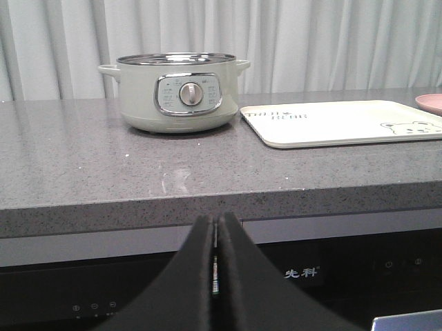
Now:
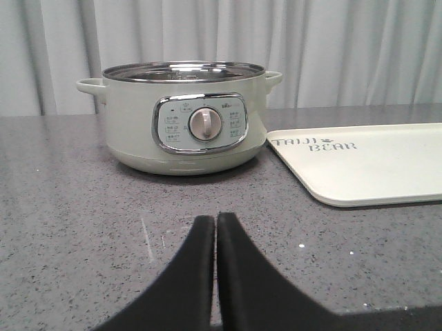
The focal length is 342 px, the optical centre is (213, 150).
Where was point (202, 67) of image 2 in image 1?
[190, 57]
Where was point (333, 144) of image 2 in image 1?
[290, 115]
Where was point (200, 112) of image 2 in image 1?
[187, 86]
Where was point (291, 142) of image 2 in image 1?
[259, 114]
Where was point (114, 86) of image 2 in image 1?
[126, 68]
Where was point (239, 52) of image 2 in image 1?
[223, 48]
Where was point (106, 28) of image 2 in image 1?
[114, 28]
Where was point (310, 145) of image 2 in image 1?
[273, 116]
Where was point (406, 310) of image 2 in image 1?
[303, 190]
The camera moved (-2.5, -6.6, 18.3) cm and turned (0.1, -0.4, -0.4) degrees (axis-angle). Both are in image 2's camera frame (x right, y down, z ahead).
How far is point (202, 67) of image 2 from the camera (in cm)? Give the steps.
Same point in image 1: (190, 57)
Lens distortion: small
Corrected for the turn = (190, 57) rotated by (-0.1, 0.4, 0.4) degrees = (193, 58)
Disparity in x = 193 - 202 = -9 px, too small to triangulate
Depth ≈ 61.3 cm
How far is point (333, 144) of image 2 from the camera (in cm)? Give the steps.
Same point in image 1: (290, 115)
Lens distortion: small
Corrected for the turn = (290, 115) rotated by (-0.1, 0.4, 0.4) degrees = (293, 116)
Disparity in x = 293 - 333 = -40 px
Pixels from centre = 293 - 213 = 80 px
Depth = (focal length × move right - pixels from centre × move ahead) / disparity = (342 × (-2.5) - 80 × 18.3) / (-40) = (-855 - 1464) / (-40) = -2319 / (-40) = 58.0 cm
